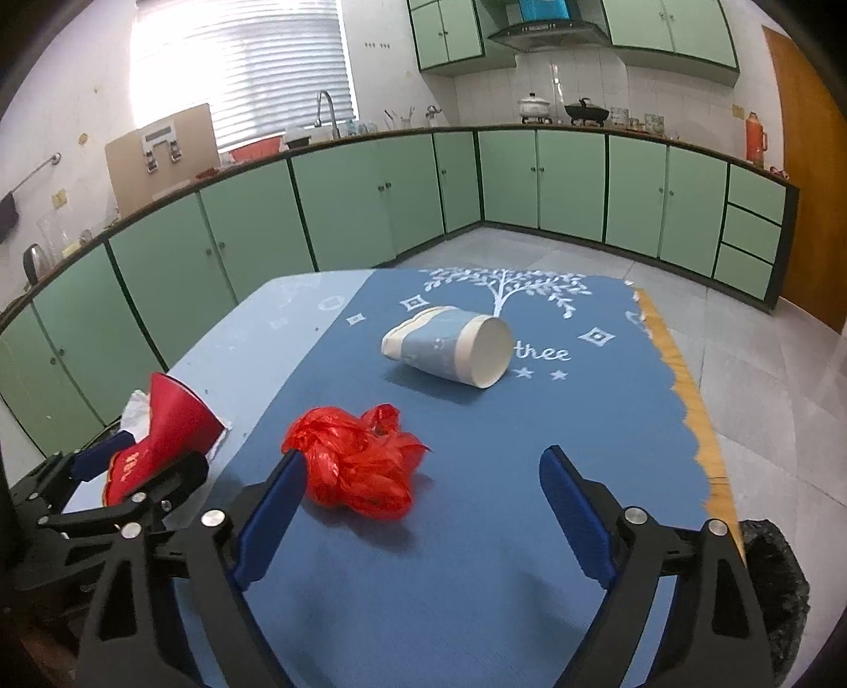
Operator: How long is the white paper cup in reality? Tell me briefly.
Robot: 0.088 metres.
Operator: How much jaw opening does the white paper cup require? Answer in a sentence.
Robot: It measures about 0.052 metres.
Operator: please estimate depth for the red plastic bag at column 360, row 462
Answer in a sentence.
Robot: The red plastic bag at column 360, row 462 sits about 0.148 metres away.
